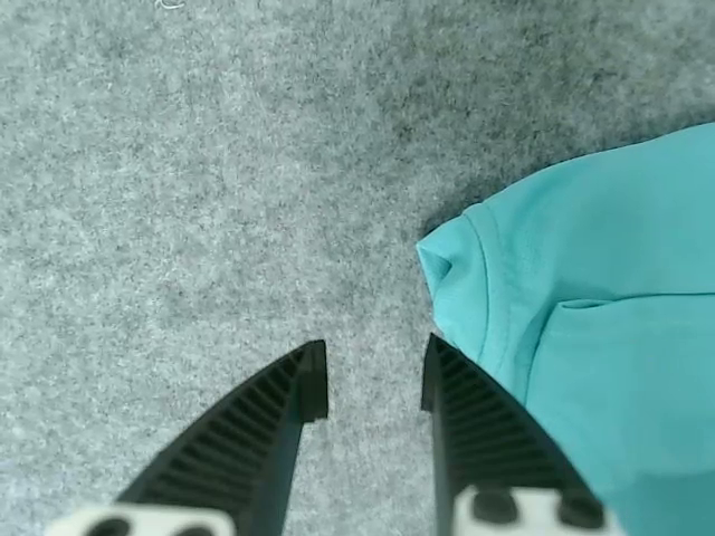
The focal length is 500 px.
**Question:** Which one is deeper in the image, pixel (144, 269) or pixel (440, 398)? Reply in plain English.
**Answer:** Pixel (144, 269).

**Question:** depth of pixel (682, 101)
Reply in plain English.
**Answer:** Estimated at 182 millimeters.

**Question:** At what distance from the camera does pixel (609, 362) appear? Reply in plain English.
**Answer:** Around 203 millimeters.

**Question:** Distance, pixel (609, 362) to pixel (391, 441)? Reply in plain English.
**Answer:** I get 95 millimeters.

